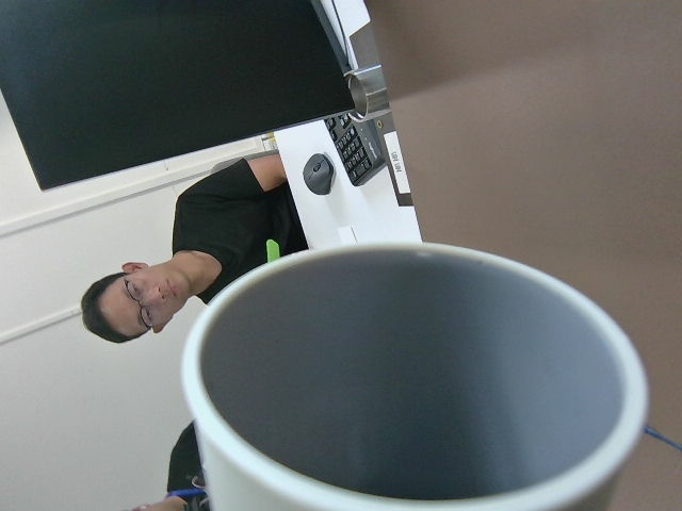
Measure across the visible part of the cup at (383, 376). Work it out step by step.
Actual size ~ 8.5 cm
Edges: (183, 376), (644, 376)
Size in pixels = 644 - 183 = 461 px
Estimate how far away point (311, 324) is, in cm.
12.9
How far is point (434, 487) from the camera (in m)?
0.145
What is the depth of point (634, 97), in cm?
30.6
